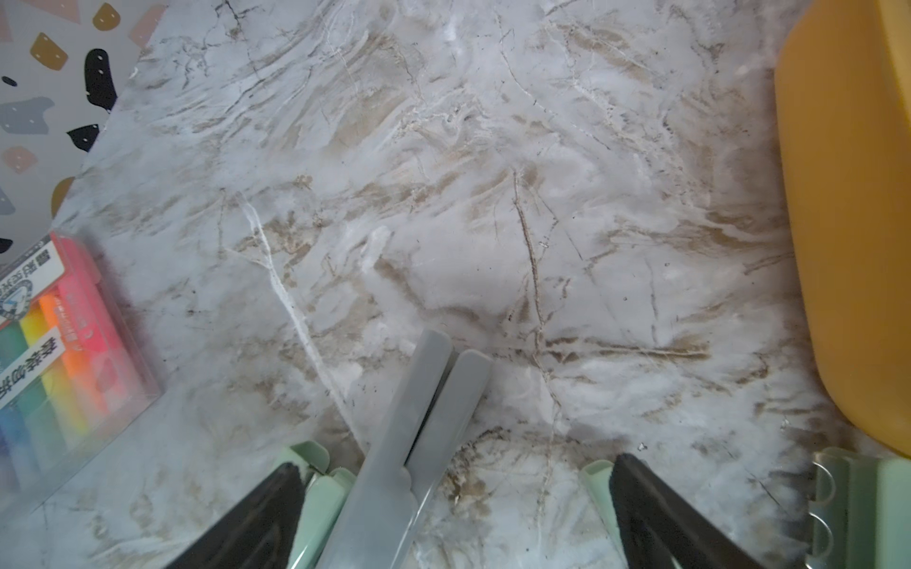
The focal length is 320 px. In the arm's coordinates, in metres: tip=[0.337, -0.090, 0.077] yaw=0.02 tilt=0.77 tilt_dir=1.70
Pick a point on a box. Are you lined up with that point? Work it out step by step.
Box: pixel (77, 386)
Spot straight below the gripper: (464, 445)
Error right in the image ≈ -0.221 m
Error up in the image ≈ 0.027 m
Image right, in the arm's axes = (cos(yaw), sin(yaw)) = (cos(0.02), sin(0.02)) = (1.000, 0.020)
Image up, in the arm's axes = (-sin(yaw), cos(yaw)) = (-0.020, 1.000)
Move = error right · image right + error up · image up = -0.221 · (1.000, 0.020) + 0.027 · (-0.020, 1.000) = (-0.222, 0.023) m
New position = tip + move = (0.337, -0.090) + (-0.222, 0.023) = (0.115, -0.067) m
Length of the move = √((-0.222)² + 0.023²) = 0.223 m
Lined up (within 0.02 m)? 0.223 ≥ 0.02, so no
